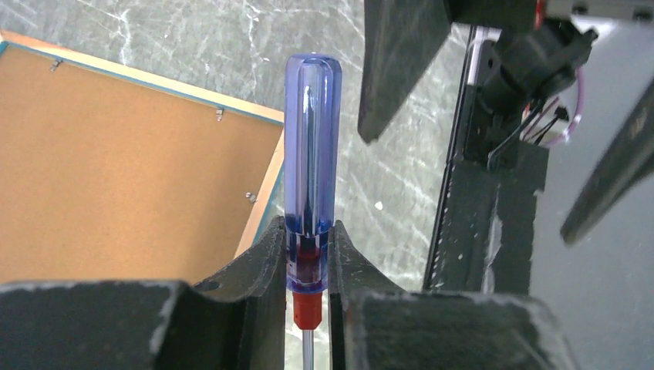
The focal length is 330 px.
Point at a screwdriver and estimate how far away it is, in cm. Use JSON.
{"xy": [314, 75], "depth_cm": 11.2}
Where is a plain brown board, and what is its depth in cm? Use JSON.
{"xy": [130, 173], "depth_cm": 41.2}
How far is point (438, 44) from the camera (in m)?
0.163
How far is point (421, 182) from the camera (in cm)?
43.2
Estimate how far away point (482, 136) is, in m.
0.445
